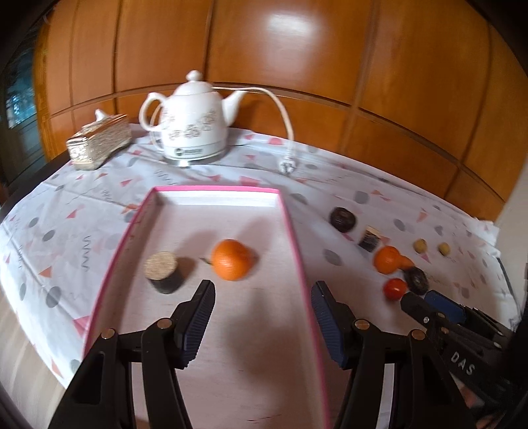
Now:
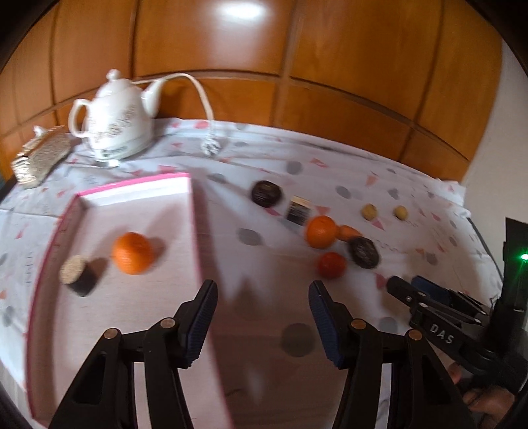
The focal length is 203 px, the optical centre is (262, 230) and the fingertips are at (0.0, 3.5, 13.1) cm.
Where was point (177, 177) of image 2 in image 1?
[268, 192]
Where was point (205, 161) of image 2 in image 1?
[283, 179]
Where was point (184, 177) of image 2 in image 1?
[274, 193]
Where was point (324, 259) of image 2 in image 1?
[391, 284]
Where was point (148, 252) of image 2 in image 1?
[247, 260]
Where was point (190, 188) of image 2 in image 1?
[281, 205]
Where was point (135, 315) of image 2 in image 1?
[229, 319]
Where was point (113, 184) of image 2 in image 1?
[197, 186]
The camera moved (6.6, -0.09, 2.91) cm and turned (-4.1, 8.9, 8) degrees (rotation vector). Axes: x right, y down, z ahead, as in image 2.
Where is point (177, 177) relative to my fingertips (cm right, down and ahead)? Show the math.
Match in image 1: (268, 192)
Lens distortion: too large to triangulate
Depth by eye ≈ 24.8 cm
Right of the camera ≈ -11.3 cm
Down from the camera ≈ -7.1 cm
Offset = (right, down, depth) - fingertips = (-11.3, -7.1, 24.8) - (0.0, 3.5, 13.1) = (-11.3, -10.6, 11.7) cm
If I closed now, would that point be between the fingertips? no
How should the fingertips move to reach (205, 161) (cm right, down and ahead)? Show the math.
Match in image 1: (283, 179)
Lens distortion: too large to triangulate
Depth by eye ≈ 30.3 cm
Right of the camera ≈ -9.1 cm
Down from the camera ≈ -11.1 cm
Offset = (right, down, depth) - fingertips = (-9.1, -11.1, 30.3) - (0.0, 3.5, 13.1) = (-9.1, -14.6, 17.2) cm
If I closed now, would that point be between the fingertips? no
